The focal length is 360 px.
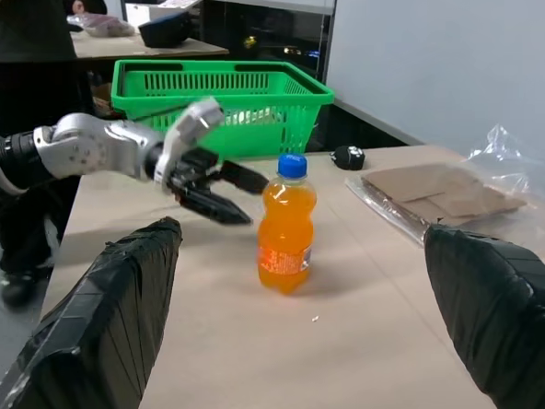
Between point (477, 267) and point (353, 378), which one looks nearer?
point (477, 267)

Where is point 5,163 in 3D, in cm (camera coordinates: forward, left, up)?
(37.1, 28.0, 4.3)

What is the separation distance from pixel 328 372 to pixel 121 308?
297 mm

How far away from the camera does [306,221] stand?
0.36 m

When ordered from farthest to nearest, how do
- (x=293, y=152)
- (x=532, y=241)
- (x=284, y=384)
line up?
1. (x=293, y=152)
2. (x=532, y=241)
3. (x=284, y=384)

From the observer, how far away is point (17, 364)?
0.174 ft

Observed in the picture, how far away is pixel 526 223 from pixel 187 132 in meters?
0.47

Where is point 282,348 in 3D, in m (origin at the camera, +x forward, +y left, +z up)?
(0.338, -0.009, -0.135)

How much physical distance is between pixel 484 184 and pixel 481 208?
0.308 feet

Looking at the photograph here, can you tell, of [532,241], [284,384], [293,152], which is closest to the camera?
[284,384]

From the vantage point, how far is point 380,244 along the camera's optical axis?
0.49 m

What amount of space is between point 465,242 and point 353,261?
0.38 metres

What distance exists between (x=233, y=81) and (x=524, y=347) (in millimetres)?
876

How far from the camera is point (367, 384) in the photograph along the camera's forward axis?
31.1 cm

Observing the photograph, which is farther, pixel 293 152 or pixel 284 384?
pixel 293 152

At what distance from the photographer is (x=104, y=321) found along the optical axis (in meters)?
0.06

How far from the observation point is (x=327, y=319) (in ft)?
1.22

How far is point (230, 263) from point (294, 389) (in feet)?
0.55

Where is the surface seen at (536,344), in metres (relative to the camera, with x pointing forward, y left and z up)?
(0.061, -0.044, -0.024)

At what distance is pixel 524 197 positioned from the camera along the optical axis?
21.60 inches

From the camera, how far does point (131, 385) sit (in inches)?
2.68

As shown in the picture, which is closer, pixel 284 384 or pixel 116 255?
pixel 116 255

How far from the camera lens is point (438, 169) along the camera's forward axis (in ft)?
2.02
